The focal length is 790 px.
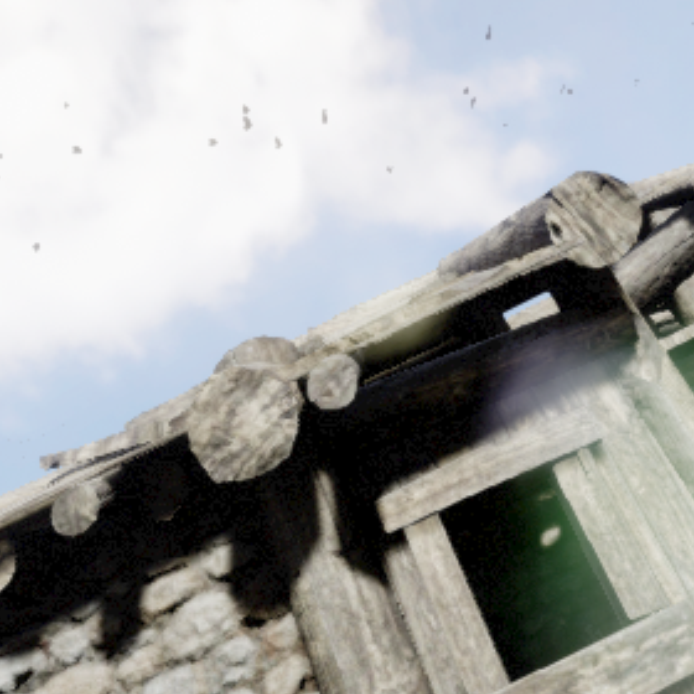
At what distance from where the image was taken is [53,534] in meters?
4.86

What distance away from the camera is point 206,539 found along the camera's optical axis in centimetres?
472

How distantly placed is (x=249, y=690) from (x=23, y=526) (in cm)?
165

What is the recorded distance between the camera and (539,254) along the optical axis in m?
4.32

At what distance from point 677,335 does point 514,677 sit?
415 centimetres

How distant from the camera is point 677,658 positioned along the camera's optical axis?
3813 mm

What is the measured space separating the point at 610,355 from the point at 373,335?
4.93 ft

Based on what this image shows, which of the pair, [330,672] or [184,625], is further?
[184,625]

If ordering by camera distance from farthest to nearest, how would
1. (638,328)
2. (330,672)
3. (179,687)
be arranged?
(638,328) > (179,687) > (330,672)

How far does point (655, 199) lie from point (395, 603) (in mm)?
5655

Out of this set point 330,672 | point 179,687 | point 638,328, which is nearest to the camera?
point 330,672

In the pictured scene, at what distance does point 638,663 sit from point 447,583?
3.54ft

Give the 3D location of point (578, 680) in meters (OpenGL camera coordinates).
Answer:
(1.20, -1.70, -3.90)

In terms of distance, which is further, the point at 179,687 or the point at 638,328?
the point at 638,328

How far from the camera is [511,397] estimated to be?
4.77m

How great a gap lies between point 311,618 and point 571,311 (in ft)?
7.72

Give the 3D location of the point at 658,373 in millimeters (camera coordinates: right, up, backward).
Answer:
(1877, -156, -4500)

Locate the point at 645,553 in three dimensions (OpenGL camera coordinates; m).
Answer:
(1.66, -1.14, -4.15)

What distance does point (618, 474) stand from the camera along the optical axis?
14.4 ft

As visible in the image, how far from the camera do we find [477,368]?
4754 millimetres

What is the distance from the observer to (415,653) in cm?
422

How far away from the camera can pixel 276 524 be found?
14.8 ft
